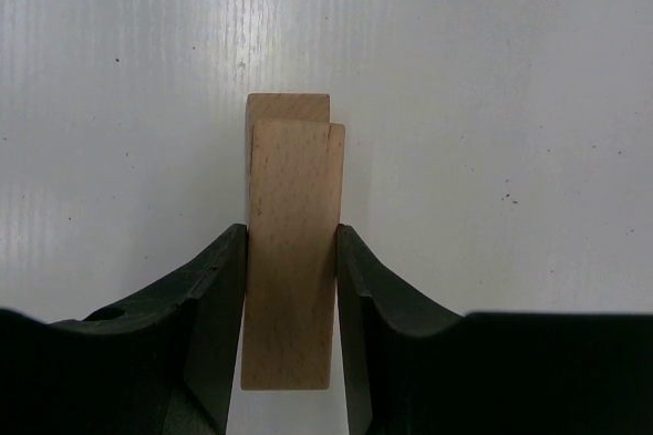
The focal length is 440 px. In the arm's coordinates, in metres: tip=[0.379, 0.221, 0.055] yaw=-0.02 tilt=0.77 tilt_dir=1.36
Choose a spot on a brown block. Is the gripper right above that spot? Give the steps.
Brown block: pixel (297, 155)
Where the gripper would land: (291, 235)
Error right in the picture ≈ 0.000 m
Error up in the picture ≈ 0.028 m
Picture right, in the arm's axes = (cos(yaw), sin(yaw)) = (cos(-0.02), sin(-0.02)) = (1.000, -0.020)
Picture up, in the arm's axes = (-sin(yaw), cos(yaw)) = (0.020, 1.000)
Move = error right · picture right + error up · picture up = 0.000 · (1.000, -0.020) + 0.028 · (0.020, 1.000) = (0.001, 0.028) m
Goal = tip + move = (0.379, 0.221) + (0.001, 0.028) = (0.380, 0.249) m
Distance to move = √(0.001² + 0.028²) = 0.028 m
Lined up (within 0.02 m)? 0.028 ≥ 0.02, so no
